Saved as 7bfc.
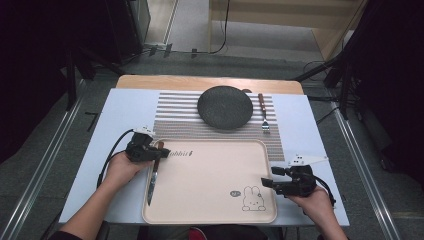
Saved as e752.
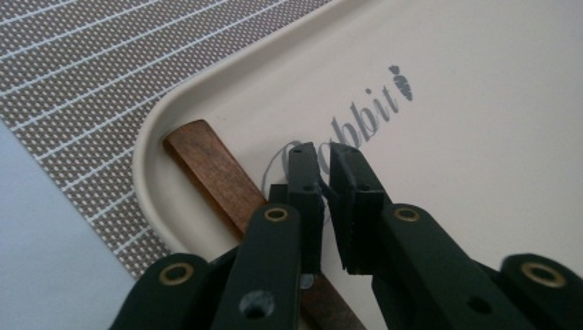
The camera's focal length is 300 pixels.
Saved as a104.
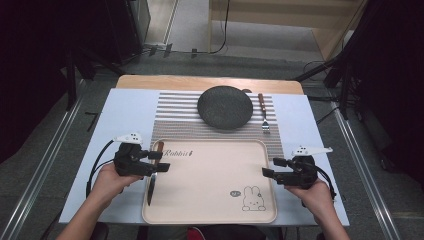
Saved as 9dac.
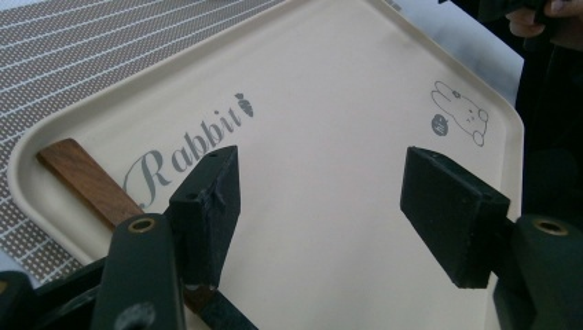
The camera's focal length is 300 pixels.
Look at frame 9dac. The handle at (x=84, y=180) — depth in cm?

Approximately 13.1 cm.

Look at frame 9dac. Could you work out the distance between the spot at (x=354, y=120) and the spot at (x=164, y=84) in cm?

Roughly 14.0 cm in a straight line.

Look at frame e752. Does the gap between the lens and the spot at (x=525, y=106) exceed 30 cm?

No.

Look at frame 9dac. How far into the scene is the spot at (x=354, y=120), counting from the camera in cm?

It's about 23.9 cm away.

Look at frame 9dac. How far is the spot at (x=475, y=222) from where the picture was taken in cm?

It's about 7.2 cm away.

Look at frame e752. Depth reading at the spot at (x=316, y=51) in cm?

I'd estimate 13.8 cm.

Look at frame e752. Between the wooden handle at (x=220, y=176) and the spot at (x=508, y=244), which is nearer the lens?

Going with the wooden handle at (x=220, y=176).

